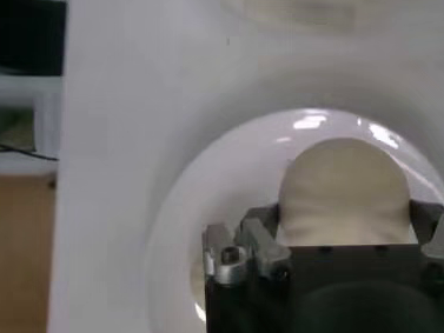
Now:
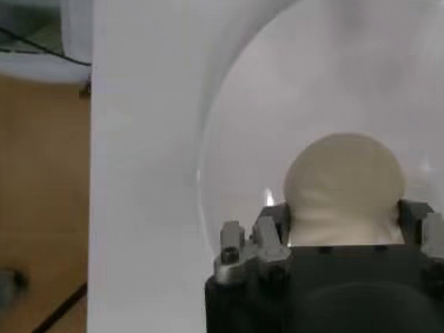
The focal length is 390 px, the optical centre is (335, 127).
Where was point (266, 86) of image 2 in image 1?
[200, 202]
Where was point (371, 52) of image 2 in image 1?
[285, 168]
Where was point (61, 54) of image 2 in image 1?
[30, 151]
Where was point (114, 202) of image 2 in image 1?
[70, 309]
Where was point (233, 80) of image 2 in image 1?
[171, 200]
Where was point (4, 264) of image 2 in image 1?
out of view
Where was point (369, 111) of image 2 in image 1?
hidden
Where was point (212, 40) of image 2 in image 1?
[156, 165]
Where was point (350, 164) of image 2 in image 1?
hidden
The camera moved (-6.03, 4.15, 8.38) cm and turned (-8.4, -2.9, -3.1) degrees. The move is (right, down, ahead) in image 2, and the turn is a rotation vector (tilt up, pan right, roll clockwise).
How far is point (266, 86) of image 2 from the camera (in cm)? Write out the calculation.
In image 1: (200, 202)
Lens distortion: small
With the camera's turn undone = (200, 202) rotated by (8.4, 2.9, 3.1) degrees = (221, 137)
Disparity in y = 137 - 86 = 51 px
Pixels from centre = 137 - 127 = 10 px
Depth = (focal length · move down - pixels from centre · move ahead) / disparity = (390 · 4.15 - 10 · 8.38) / 51 = (1618.5 - 83.8) / 51 = 1534.7 / 51 = 30.1 cm
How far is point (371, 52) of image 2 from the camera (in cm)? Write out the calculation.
In image 1: (285, 168)
Lens distortion: small
With the camera's turn undone = (285, 168) rotated by (8.4, 2.9, 3.1) degrees = (305, 108)
Disparity in x = 305 - 371 = -66 px
Pixels from centre = 305 - 335 = -30 px
Depth = (focal length · move right - pixels from centre · move ahead) / disparity = (390 · (-6.03) - (-30) · 8.38) / (-66) = (-2351.7 - (-251.4)) / (-66) = -2100.3 / (-66) = 31.8 cm
